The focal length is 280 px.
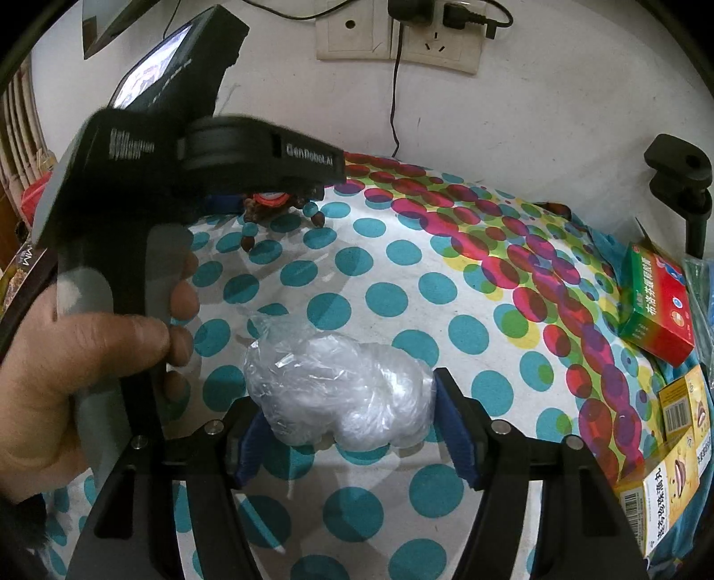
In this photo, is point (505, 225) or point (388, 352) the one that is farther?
point (505, 225)

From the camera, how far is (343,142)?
29.2cm

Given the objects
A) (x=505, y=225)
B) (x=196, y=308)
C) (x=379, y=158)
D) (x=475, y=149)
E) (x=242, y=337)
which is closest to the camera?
(x=196, y=308)

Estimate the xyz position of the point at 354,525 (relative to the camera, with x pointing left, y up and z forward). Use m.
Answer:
(0.001, -0.090, 0.084)

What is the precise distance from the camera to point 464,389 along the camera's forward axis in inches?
4.80

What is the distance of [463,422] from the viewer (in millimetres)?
76

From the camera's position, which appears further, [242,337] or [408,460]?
[242,337]

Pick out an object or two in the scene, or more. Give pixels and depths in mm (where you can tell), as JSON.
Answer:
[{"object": "crumpled clear plastic bag", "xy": [339, 393]}, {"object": "polka-dot cloth", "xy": [402, 250], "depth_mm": 182}, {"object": "red-and-green medicine box", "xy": [656, 308]}]

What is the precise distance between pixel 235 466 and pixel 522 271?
0.202 metres

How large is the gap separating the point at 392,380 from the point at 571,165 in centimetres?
28.3

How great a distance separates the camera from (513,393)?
119 millimetres

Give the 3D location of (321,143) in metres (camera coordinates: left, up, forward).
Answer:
(0.016, 0.072, 0.109)

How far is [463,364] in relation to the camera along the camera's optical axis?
13.0 cm

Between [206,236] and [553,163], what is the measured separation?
33.5cm

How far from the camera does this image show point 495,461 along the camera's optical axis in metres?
0.060

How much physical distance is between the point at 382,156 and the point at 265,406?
0.948 ft

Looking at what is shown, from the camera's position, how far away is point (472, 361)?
131 mm

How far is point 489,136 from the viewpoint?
0.706 feet
